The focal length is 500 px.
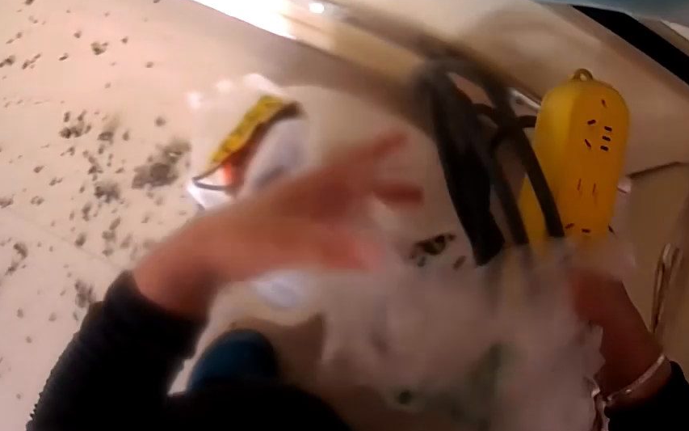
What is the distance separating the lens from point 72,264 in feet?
1.78

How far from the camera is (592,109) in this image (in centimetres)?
27.5

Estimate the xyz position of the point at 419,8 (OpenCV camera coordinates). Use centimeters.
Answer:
(6.0, -16.2, 36.4)

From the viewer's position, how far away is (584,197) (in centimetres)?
28.1

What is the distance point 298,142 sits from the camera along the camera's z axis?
43.4 centimetres

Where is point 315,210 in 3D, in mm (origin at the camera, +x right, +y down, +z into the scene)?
(-17, -3, 283)

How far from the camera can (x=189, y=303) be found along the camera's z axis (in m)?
0.30

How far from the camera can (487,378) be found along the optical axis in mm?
262

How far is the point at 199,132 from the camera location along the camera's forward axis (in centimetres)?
42.1

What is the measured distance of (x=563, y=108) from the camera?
275 mm

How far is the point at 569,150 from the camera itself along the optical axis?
0.27m
